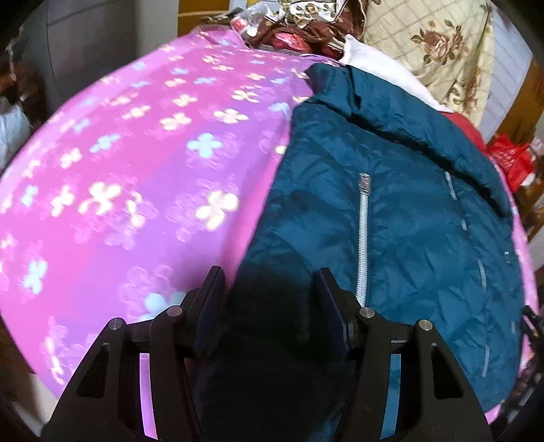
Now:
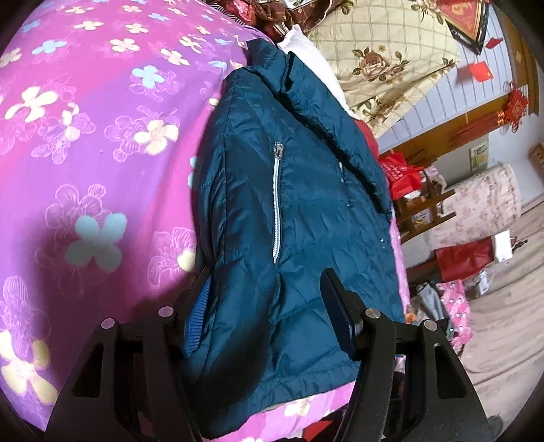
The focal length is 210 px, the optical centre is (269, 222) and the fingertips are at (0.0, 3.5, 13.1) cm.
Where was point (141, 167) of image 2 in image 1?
[204, 242]
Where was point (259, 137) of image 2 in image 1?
[332, 177]
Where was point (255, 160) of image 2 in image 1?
[326, 209]
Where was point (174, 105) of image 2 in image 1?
[233, 170]
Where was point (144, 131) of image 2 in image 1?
[205, 205]
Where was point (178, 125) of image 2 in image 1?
[237, 192]
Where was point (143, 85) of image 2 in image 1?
[201, 156]
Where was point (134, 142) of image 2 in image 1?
[196, 219]
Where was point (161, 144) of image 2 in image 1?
[219, 217]
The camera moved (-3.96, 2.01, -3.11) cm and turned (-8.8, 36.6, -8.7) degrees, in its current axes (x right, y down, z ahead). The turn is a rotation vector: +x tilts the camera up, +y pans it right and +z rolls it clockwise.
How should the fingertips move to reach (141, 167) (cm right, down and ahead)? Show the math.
Match in image 1: (204, 242)
Lens distortion: too large to triangulate
Estimated depth ≈ 12.2 cm
Right of the camera ≈ -8.8 cm
Down from the camera ≈ -3.8 cm
Offset = (right, down, depth) - fingertips = (-8.8, -3.8, 12.2) - (0.0, 3.5, 13.1) = (-8.8, -7.3, -0.9) cm
Between the fingers? no
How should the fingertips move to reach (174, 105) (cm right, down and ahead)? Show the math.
Match in image 1: (233, 170)
Lens distortion: too large to triangulate
Estimated depth ≈ 16.2 cm
Right of the camera ≈ -9.0 cm
Down from the camera ≈ -11.1 cm
Offset = (right, down, depth) - fingertips = (-9.0, -11.1, 16.2) - (0.0, 3.5, 13.1) = (-9.0, -14.6, 3.1) cm
Between the fingers? no
